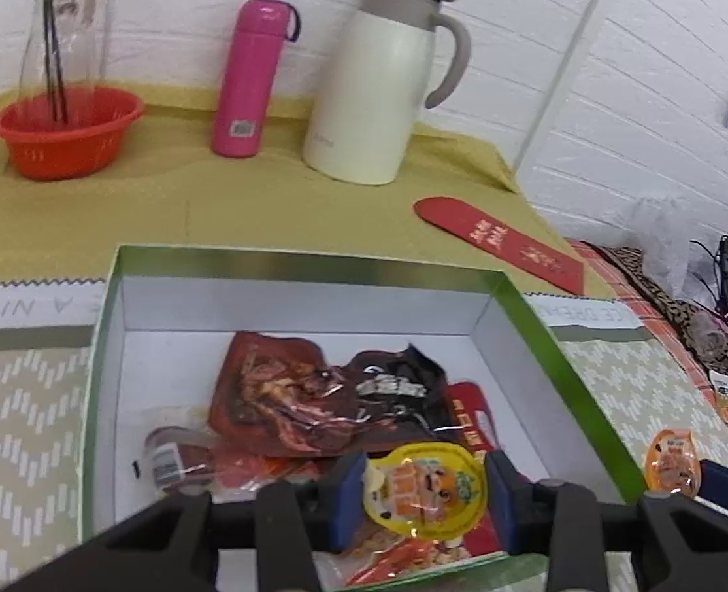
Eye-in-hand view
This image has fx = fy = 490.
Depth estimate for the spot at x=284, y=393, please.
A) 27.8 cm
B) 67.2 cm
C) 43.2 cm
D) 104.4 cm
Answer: A) 27.8 cm
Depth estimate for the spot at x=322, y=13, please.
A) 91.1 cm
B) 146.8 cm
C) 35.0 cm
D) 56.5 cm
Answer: D) 56.5 cm
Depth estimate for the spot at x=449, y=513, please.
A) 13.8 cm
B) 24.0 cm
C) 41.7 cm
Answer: A) 13.8 cm
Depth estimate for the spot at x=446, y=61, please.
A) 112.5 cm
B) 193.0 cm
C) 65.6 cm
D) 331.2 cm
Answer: C) 65.6 cm
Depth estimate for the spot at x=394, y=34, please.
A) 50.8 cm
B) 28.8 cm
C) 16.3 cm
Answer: A) 50.8 cm
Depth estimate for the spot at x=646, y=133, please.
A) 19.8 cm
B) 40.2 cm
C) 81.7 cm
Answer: C) 81.7 cm
